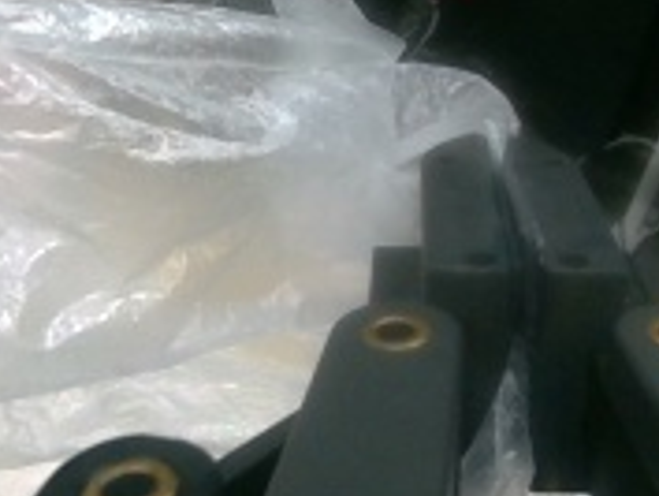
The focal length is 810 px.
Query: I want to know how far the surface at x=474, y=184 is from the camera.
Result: approx. 3.8 inches
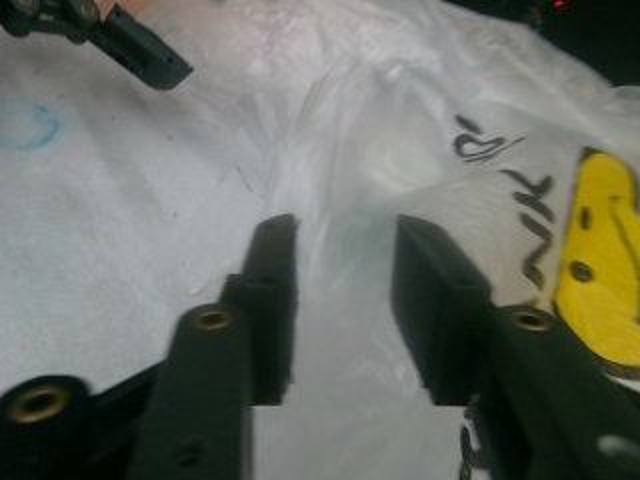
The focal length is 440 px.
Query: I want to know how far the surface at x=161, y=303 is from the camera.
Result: approx. 7.7 inches
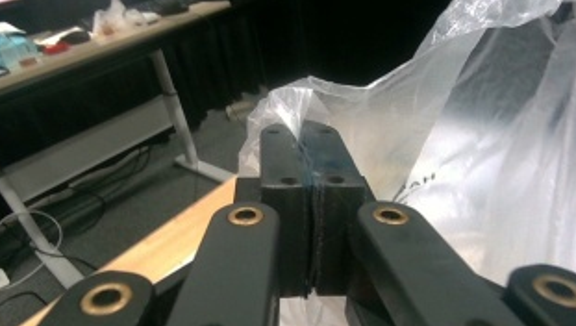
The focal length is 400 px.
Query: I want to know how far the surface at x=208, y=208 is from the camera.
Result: approx. 20.7 inches
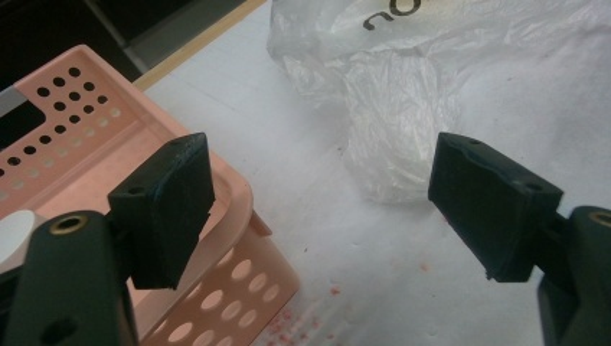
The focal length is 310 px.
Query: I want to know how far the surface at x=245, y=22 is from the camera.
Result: approx. 15.9 inches
